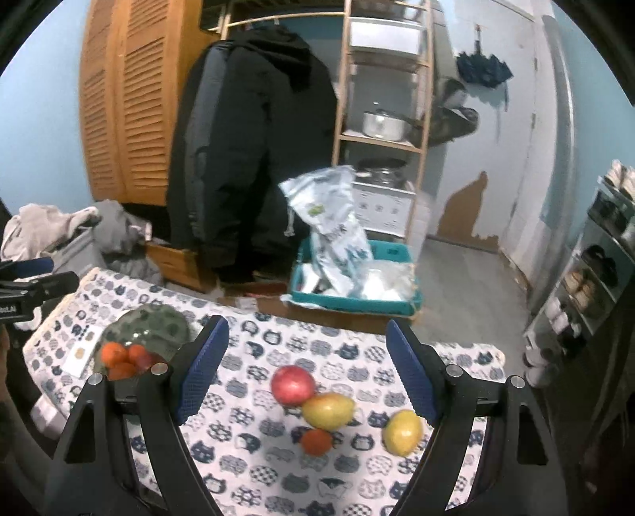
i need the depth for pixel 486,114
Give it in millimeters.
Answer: around 1048 mm
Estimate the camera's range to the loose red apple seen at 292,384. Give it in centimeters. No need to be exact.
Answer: around 33 cm
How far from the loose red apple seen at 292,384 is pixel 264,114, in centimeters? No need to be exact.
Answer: around 64 cm
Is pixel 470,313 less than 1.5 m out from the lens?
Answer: yes
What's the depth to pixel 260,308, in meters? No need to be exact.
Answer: around 0.86 m
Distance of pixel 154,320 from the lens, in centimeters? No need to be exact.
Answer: around 48 cm
